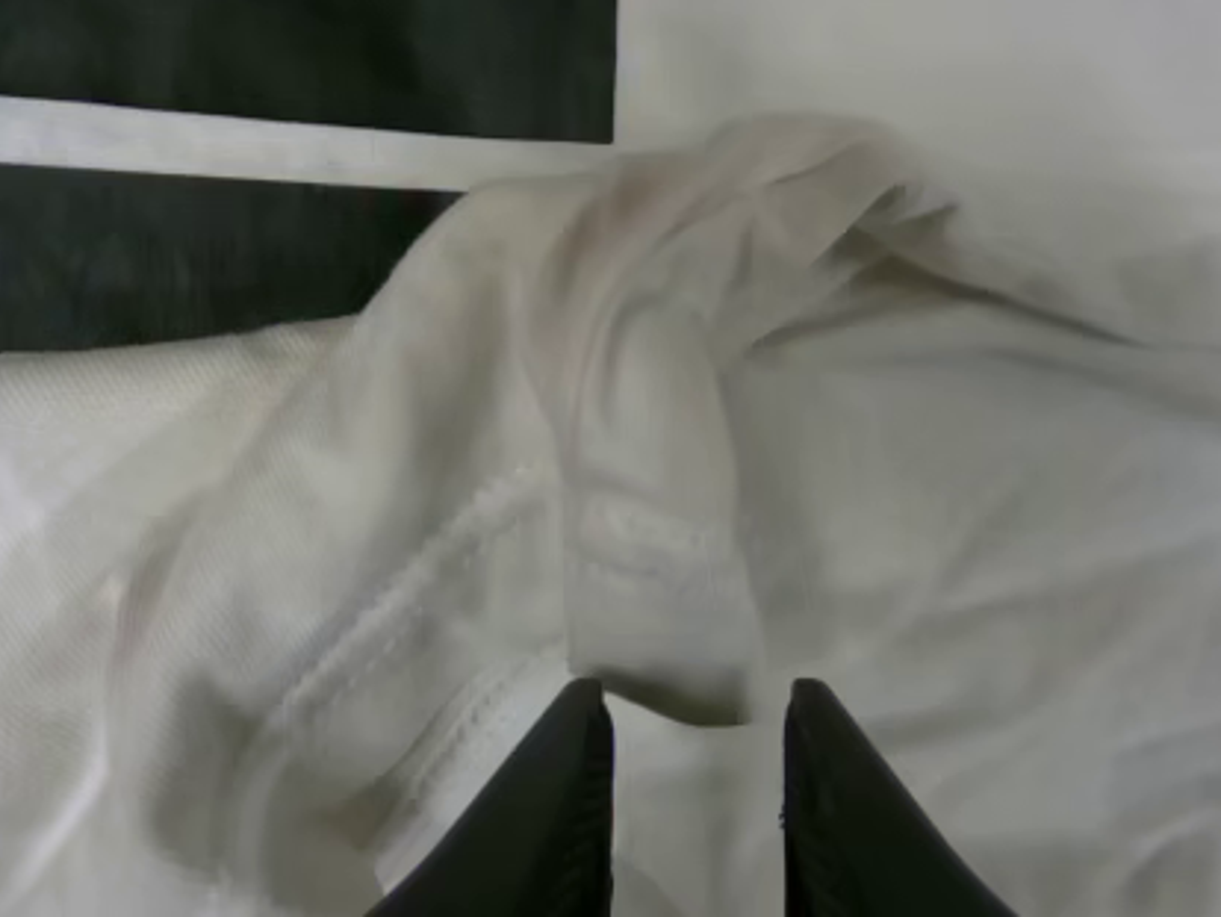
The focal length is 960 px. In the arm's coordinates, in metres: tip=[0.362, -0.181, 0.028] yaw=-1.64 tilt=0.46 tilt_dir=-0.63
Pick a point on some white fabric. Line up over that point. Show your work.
White fabric: pixel (700, 449)
Going straight down, the gripper lands at: (638, 632)
Gap right in the image ~ 0.007 m
Gap up in the image ~ 0.025 m
Image right, in the arm's axes = (cos(yaw), sin(yaw)) = (cos(-1.64), sin(-1.64)) = (-0.069, -0.998)
Image up, in the arm's axes = (-sin(yaw), cos(yaw)) = (0.998, -0.069)
Move = gap right * image right + gap up * image up = 0.007 * (-0.069, -0.998) + 0.025 * (0.998, -0.069) = (0.024, -0.009) m
New position = tip + move = (0.362, -0.181) + (0.024, -0.009) = (0.386, -0.190) m
Distance to move = sqrt(0.024**2 + (-0.009)**2) = 0.026 m
Lined up to begin with (within 0.02 m)? 0.026 >= 0.02, so no
